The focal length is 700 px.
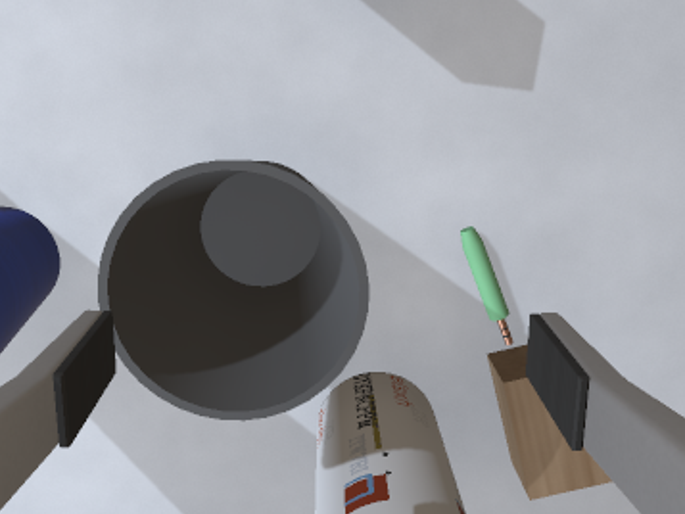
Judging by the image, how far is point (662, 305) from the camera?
31.5cm

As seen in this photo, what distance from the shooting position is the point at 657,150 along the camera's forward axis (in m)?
0.30

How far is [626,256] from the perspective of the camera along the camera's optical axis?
30.8 cm

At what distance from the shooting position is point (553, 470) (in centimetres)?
30.0

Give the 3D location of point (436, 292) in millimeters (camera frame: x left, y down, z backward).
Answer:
(-41, 15, -311)

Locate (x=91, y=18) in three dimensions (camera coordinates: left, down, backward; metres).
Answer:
(0.103, -0.098, -0.277)

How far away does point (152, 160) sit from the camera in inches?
11.51

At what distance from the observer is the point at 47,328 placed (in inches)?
12.24

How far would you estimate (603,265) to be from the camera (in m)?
0.31

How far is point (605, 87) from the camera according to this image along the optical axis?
11.38 inches

